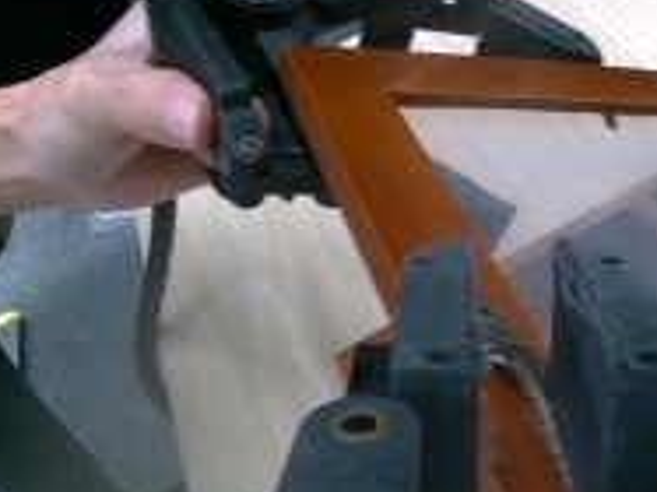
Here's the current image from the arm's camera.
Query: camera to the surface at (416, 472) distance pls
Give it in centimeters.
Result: 6.5cm
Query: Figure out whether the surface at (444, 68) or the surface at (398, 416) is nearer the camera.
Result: The surface at (398, 416)
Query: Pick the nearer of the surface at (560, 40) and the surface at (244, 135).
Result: The surface at (244, 135)
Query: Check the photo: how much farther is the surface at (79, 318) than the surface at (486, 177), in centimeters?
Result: 154.0cm
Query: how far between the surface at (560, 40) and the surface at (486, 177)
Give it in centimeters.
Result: 7.8cm
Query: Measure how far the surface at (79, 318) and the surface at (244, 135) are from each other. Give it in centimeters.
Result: 162.3cm
